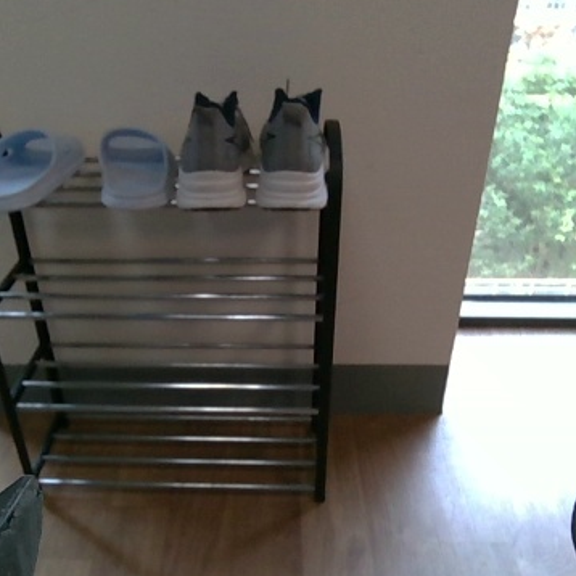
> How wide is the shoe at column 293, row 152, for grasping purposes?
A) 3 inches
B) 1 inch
A) 3 inches
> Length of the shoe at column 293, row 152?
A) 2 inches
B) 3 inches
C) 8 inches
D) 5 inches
D) 5 inches
